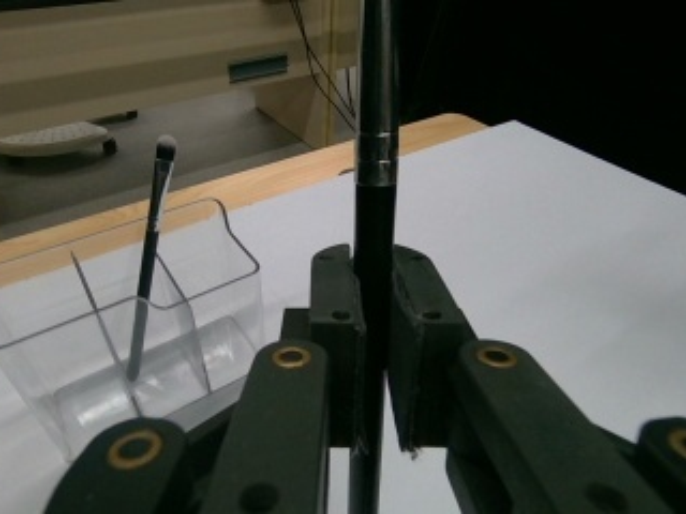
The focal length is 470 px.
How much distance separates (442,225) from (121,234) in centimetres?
28.8

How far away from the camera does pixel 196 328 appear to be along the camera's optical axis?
0.247 metres

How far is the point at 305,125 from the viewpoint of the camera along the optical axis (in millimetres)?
1906

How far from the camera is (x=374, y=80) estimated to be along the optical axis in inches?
3.36

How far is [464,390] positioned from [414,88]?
159.6cm

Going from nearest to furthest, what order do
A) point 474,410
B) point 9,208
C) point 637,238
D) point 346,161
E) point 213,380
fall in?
point 474,410 < point 213,380 < point 637,238 < point 346,161 < point 9,208

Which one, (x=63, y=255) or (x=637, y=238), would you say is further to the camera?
(x=637, y=238)

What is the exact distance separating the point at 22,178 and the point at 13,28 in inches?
28.29

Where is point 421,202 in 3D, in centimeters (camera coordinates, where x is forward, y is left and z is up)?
(47.3, -7.8, 5.5)

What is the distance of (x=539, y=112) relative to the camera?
1344mm

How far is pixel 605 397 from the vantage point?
0.998 feet

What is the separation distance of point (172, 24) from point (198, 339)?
1299mm

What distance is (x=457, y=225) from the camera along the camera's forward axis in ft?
1.454

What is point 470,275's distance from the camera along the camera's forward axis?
1.279ft

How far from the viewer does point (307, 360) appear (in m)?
0.071

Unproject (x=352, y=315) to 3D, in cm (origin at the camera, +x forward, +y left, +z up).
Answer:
(8.0, -0.2, -1.0)

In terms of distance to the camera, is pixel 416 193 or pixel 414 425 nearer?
pixel 414 425
